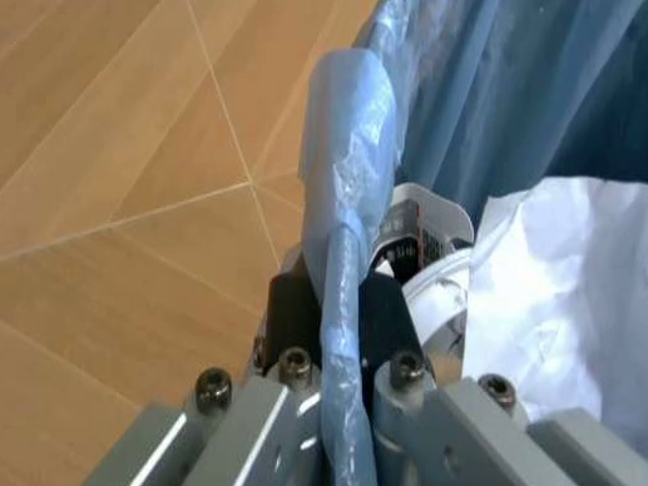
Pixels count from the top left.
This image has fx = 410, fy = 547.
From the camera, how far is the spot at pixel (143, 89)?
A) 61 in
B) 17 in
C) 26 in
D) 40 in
C)
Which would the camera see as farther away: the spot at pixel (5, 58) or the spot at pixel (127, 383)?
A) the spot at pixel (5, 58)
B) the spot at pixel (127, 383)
A)
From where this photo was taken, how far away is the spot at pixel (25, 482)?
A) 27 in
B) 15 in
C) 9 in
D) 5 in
B)
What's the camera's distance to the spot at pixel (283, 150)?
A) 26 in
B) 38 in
A)
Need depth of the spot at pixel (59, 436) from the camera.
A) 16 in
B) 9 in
A)
